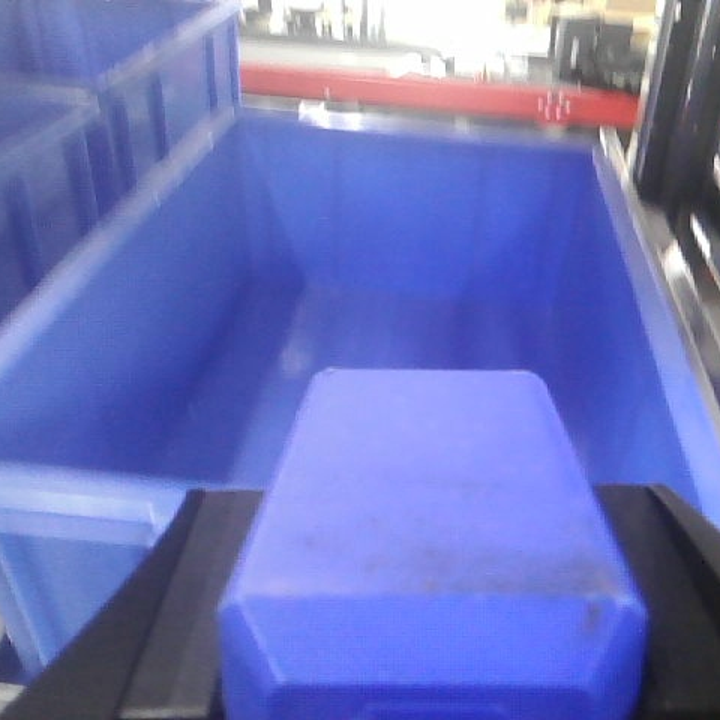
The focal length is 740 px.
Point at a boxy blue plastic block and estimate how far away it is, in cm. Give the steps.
Pixel: (431, 570)
Endpoints: (246, 545), (614, 545)
Size in the image = 614 − 246 = 368 px
Real size ≈ 3.7 cm
Depth = focal length × real size ÷ size in the image = 740 × 3.7 ÷ 368 = 7.4 cm
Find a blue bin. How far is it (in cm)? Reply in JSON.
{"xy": [291, 248], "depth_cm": 73.7}
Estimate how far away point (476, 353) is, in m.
0.677
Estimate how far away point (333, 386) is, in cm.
11.0
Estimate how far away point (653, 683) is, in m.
0.071
